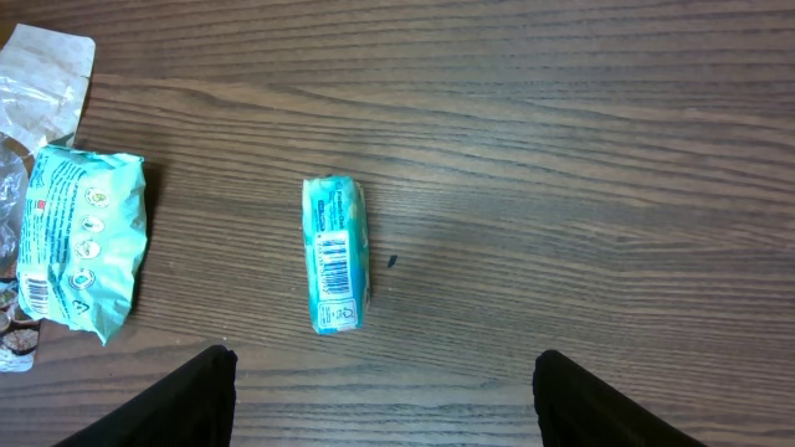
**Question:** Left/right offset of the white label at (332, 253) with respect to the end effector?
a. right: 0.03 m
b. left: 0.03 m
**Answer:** b

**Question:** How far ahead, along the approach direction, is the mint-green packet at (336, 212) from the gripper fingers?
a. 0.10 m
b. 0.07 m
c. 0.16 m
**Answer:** a

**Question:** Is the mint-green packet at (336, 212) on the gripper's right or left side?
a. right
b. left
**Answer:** b

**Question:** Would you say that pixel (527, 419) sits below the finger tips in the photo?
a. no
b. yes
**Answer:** b

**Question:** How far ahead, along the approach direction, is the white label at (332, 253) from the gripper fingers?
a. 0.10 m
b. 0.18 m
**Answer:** a

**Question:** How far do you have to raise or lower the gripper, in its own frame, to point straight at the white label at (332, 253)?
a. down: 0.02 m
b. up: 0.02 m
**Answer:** a

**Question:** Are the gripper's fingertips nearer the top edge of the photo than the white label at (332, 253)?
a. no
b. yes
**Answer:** a

